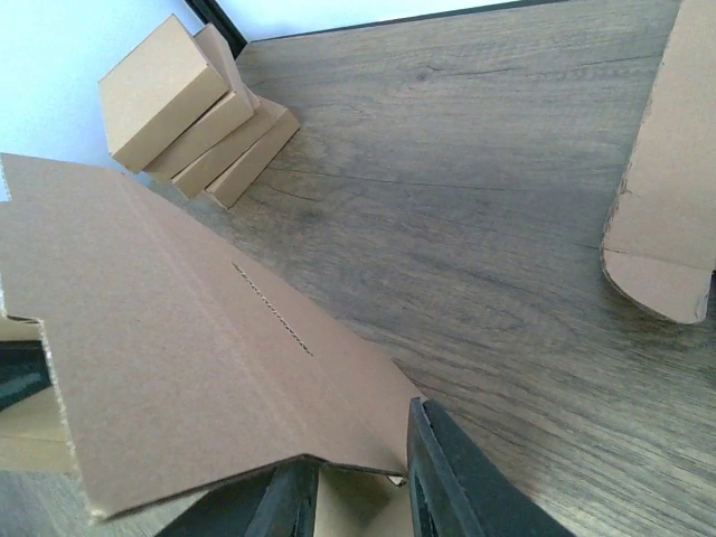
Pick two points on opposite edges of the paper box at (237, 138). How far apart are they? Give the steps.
True size ~ 14.9 cm
Opposite edges: (181, 192), (275, 102)
Apparent size = sqrt((275 - 181)**2 + (192 - 102)**2) = 130 px
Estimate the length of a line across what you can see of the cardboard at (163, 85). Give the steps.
True size ~ 13.1 cm
Opposite edges: (107, 137), (201, 51)
Apparent size = sqrt((201 - 107)**2 + (137 - 51)**2) = 127 px
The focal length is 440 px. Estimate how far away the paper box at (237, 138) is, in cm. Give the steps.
Depth = focal length * true size / apparent size = 440 * 14.9 / 130 = 50.4 cm
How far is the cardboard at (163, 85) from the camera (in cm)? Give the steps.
Depth = focal length * true size / apparent size = 440 * 13.1 / 127 = 45.4 cm
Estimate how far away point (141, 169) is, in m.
0.44
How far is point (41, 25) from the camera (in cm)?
56.3
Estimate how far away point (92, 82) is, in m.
0.62
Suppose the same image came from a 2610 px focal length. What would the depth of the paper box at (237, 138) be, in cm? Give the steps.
Depth = focal length * true size / apparent size = 2610 * 14.9 / 130 = 299.1 cm
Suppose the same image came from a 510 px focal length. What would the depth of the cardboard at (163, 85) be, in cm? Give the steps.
Depth = focal length * true size / apparent size = 510 * 13.1 / 127 = 52.6 cm
